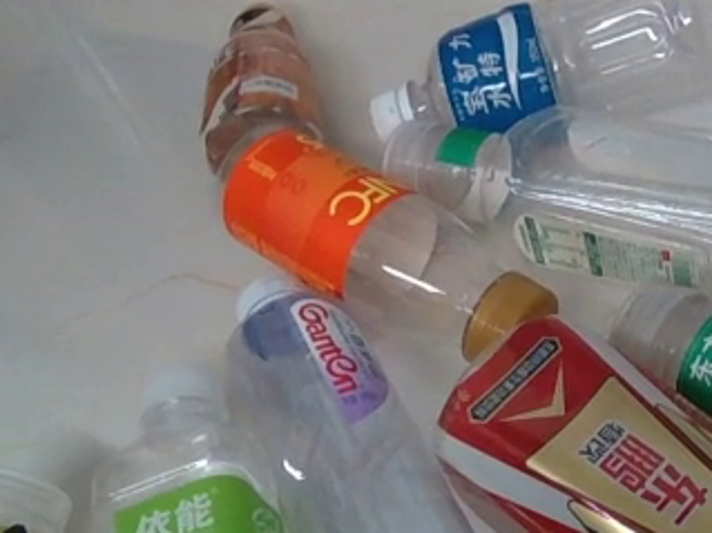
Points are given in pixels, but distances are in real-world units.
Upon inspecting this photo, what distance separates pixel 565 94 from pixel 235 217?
0.16 meters

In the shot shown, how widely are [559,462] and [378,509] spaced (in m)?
0.06

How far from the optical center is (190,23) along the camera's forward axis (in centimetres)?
60.7

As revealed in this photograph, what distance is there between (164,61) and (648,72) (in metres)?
0.33

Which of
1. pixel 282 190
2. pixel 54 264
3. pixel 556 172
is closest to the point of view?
pixel 556 172

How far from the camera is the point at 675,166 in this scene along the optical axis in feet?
1.05

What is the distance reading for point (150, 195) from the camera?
19.64 inches

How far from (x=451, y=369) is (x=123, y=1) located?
0.43 m

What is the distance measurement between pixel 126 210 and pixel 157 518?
9.52 inches

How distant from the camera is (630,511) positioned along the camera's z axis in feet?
0.76

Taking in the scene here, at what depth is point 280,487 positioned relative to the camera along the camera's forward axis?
302mm

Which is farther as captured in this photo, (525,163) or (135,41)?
(135,41)

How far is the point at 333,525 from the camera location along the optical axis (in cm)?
28.4

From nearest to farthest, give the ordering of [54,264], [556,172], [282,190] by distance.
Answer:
1. [556,172]
2. [282,190]
3. [54,264]

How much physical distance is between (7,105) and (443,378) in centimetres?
39.9

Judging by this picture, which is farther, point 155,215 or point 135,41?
point 135,41

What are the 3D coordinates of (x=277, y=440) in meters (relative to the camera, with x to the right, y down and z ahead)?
(-0.026, 0.060, 0.307)

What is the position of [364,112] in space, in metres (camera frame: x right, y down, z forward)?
(0.006, -0.085, 0.487)

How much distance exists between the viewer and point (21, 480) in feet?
1.12

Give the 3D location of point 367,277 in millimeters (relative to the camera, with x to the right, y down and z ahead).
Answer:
(5, 4, 349)

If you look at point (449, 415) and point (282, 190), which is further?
point (282, 190)

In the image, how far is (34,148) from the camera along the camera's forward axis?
56.6cm

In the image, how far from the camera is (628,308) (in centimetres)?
30.0
